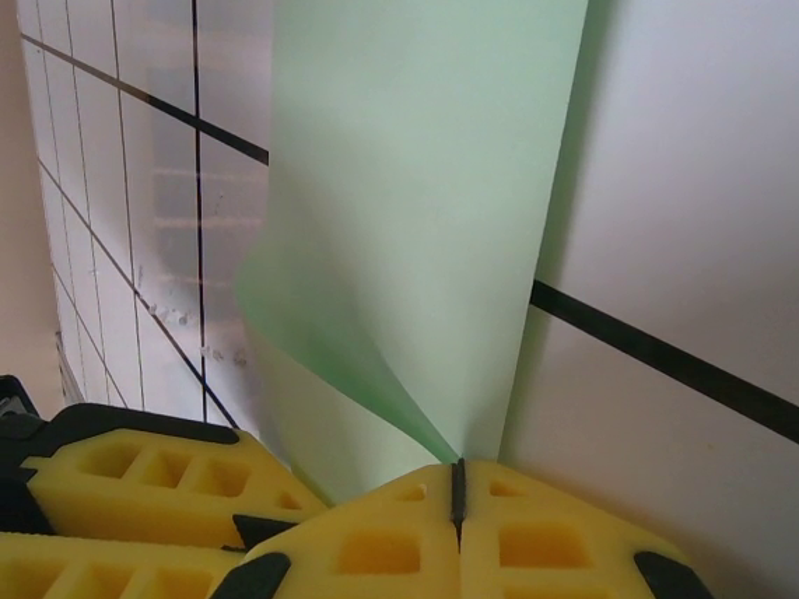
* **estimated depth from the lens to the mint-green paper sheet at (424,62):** 3.7 inches.
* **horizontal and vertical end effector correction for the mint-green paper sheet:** Left: 0.2 inches and up: 2.6 inches.
